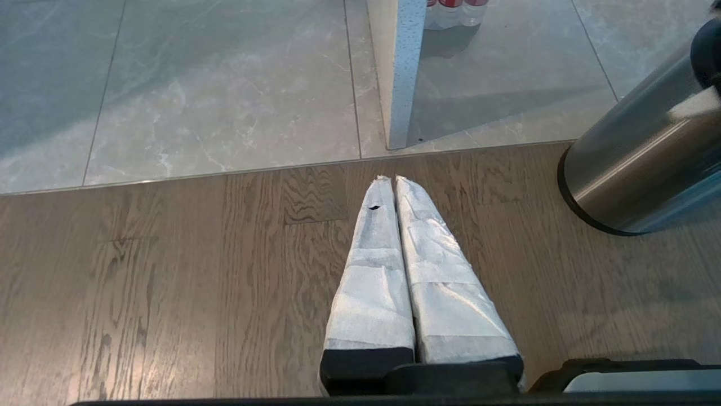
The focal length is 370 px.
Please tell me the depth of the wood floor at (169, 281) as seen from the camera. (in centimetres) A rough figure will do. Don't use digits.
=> Seventy-one centimetres
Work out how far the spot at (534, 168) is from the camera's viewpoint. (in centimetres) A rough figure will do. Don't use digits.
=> Seventy-nine centimetres
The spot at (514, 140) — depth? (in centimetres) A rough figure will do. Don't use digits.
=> Eighty-two centimetres
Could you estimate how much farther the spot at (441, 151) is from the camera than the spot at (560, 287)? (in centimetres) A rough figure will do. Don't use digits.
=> Twelve centimetres
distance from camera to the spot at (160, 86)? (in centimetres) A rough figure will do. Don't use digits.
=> Ninety-one centimetres
